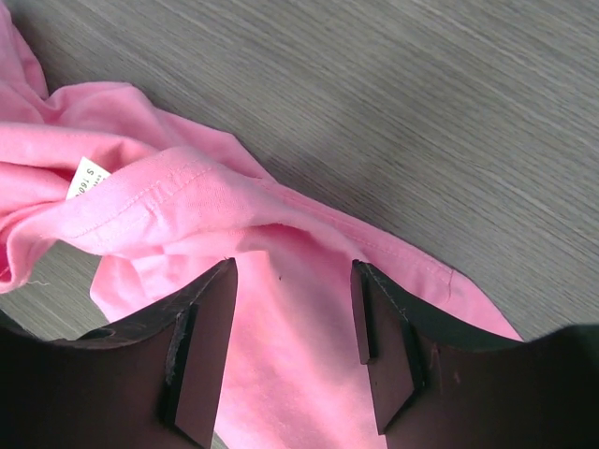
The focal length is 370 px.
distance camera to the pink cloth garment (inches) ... 5.9
